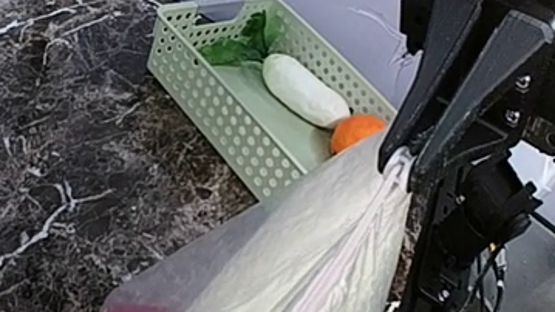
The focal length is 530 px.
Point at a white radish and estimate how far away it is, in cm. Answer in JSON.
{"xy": [300, 91], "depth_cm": 64.4}
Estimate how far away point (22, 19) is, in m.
0.623
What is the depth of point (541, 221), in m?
0.729
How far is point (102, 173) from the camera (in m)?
0.512
